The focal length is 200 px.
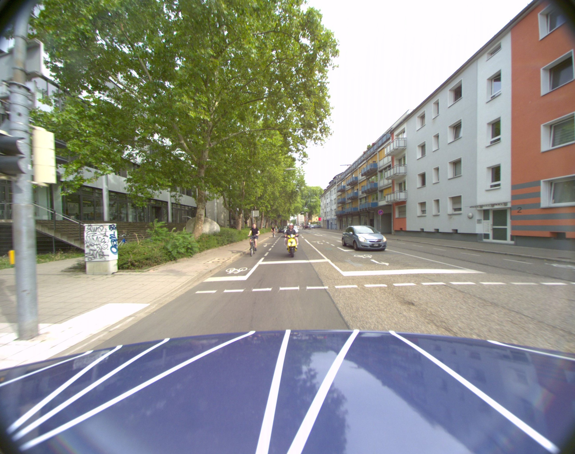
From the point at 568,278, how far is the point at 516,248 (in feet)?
23.1

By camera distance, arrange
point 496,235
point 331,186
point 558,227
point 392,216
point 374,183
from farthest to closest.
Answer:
point 331,186
point 374,183
point 392,216
point 496,235
point 558,227

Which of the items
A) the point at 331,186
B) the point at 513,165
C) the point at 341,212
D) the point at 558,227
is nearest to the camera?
the point at 558,227

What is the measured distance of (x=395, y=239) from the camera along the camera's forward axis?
20.1 meters

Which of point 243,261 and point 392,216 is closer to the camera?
point 243,261

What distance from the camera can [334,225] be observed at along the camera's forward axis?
57.2 meters

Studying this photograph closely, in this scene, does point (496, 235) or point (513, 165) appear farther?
point (496, 235)

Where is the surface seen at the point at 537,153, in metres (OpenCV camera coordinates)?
(12.48, -3.80, 10.12)

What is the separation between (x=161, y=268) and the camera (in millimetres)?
7605

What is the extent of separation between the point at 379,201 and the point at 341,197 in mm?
20530

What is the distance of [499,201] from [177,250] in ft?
58.2

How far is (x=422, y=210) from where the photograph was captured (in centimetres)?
1948

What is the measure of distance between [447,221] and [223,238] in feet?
57.0

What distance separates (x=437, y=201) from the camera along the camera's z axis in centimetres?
1738

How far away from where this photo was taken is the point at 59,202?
1618 centimetres

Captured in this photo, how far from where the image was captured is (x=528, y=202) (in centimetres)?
1052

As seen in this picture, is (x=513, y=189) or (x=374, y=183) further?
(x=374, y=183)

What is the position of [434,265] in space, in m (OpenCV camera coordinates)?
(5.72, 1.40, 7.89)

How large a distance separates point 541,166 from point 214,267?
1634 cm

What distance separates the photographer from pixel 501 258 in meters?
9.42

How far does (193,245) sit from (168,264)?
5.65 ft

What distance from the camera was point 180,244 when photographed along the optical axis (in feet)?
27.1

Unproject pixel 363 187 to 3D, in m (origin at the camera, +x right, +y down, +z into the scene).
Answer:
(11.67, -6.43, 31.48)
